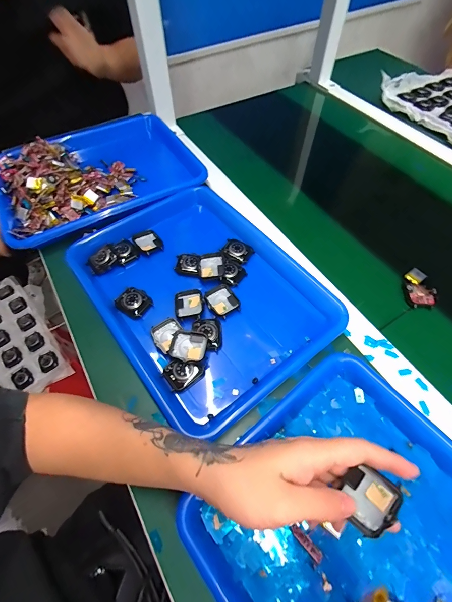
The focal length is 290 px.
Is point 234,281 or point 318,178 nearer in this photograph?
point 234,281

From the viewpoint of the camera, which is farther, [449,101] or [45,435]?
[449,101]

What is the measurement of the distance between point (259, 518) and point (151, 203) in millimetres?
429

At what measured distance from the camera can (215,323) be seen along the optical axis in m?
0.374

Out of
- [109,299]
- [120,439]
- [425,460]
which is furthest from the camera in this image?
[109,299]

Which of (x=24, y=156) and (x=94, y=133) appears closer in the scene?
(x=24, y=156)

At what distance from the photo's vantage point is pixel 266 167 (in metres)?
0.888

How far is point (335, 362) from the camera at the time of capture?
331mm

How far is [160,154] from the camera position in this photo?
2.110 ft

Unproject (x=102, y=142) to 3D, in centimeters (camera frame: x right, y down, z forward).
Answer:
(-24.6, -31.7, 58.6)

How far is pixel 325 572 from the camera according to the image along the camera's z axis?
0.257 metres

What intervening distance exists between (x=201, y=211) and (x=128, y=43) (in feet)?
1.893

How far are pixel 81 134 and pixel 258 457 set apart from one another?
638mm

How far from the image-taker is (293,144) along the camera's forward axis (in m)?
0.854

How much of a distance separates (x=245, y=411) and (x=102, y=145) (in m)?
0.577

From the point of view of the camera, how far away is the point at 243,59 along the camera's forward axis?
120.3cm

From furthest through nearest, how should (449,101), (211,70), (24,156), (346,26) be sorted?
(346,26), (211,70), (449,101), (24,156)

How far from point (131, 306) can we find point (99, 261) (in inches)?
3.68

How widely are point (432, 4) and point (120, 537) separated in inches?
88.35

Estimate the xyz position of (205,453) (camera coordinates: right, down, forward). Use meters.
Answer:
(-0.016, 0.119, 0.228)

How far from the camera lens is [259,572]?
25.5 centimetres

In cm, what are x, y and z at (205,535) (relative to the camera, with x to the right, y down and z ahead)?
(-1.9, 21.3, 26.6)

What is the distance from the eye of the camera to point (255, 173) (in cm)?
89.4
